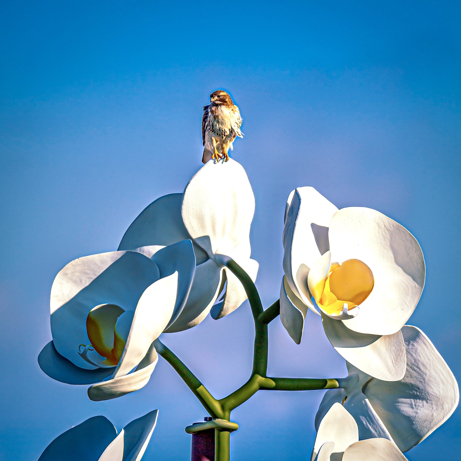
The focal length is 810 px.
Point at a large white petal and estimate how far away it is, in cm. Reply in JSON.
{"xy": [383, 265], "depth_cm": 499.0}
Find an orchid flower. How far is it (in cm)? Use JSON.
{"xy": [351, 280], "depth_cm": 487.2}
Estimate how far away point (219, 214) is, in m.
5.437
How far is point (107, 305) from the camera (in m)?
4.950
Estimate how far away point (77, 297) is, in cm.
502.6
